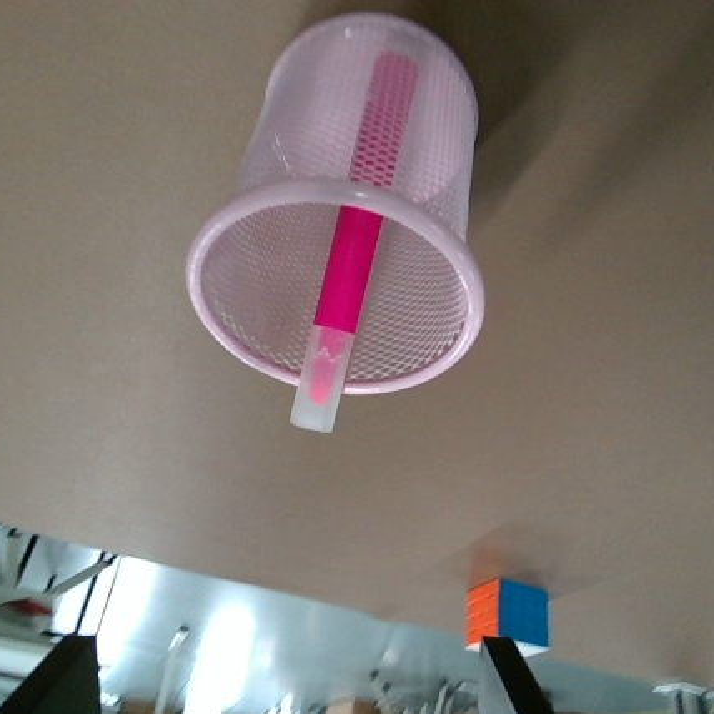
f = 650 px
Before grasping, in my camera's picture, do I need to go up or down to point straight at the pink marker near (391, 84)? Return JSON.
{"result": "up"}

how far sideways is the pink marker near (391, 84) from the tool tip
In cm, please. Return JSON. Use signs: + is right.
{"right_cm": 2.6}

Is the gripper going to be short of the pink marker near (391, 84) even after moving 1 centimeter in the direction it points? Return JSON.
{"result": true}

